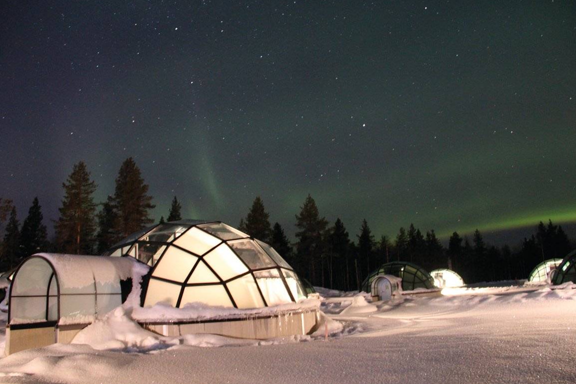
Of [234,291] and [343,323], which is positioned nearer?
[234,291]

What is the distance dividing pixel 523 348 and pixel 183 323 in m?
7.09

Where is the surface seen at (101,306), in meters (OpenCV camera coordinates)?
(-4.51, 2.77, 10.61)

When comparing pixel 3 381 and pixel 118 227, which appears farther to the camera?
pixel 118 227

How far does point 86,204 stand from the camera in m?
42.3

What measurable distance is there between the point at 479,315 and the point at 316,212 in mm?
45718

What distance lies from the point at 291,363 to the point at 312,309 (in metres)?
6.25

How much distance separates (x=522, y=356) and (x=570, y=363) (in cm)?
61

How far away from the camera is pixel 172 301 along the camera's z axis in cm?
1106

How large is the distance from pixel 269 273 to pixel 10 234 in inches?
2412

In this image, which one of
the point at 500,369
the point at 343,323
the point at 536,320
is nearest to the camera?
the point at 500,369

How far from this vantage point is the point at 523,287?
113 ft

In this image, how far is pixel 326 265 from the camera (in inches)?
2612

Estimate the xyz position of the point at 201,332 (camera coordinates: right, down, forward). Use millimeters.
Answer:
(-2038, 3308, 10310)

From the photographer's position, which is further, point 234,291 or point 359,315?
point 359,315

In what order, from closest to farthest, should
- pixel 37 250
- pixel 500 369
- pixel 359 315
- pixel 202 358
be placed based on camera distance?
pixel 500 369 → pixel 202 358 → pixel 359 315 → pixel 37 250

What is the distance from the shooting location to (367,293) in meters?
33.4

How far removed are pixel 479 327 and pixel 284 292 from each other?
17.4ft

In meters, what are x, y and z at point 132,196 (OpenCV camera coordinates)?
(-14.47, 0.46, 40.70)

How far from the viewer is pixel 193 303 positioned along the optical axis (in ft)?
35.8

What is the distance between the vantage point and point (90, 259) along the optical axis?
11.0 m

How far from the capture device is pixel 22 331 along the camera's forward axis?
9.51 meters

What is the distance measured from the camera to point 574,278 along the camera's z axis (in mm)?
25138
